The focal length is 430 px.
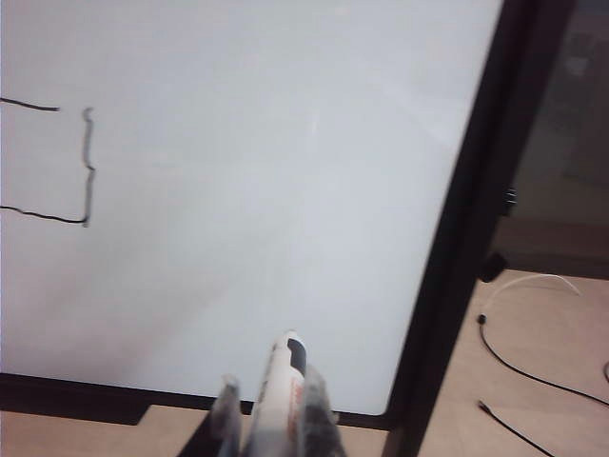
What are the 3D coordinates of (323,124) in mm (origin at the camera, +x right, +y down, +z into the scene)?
(9, -68, 285)

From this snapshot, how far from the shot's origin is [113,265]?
1.106 feet

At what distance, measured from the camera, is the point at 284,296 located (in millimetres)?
342

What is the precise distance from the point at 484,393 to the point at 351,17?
1.386 metres

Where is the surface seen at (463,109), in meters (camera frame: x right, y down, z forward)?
(0.098, -0.075, 0.277)

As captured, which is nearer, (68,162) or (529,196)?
(68,162)

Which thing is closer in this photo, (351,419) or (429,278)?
(429,278)

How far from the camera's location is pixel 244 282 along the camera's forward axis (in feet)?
1.110

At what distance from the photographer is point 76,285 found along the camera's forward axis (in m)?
0.347

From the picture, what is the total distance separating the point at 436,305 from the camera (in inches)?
13.24

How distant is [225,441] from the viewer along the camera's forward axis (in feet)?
0.260

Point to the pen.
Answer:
(280, 387)

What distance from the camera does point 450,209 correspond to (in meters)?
0.304

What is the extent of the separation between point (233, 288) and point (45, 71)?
0.196 meters

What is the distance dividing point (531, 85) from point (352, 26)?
4.38 inches

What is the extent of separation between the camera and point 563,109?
1837 millimetres

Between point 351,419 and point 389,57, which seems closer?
point 389,57

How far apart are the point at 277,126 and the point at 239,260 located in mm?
107
